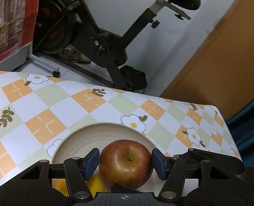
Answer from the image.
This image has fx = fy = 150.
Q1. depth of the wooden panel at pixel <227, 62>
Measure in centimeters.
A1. 41.3 cm

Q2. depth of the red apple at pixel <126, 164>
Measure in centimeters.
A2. 13.4 cm

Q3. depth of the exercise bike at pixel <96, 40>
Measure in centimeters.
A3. 63.0 cm

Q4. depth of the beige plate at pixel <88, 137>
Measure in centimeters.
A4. 22.2 cm

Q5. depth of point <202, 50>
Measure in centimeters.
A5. 43.3 cm

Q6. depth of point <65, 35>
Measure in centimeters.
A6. 82.7 cm

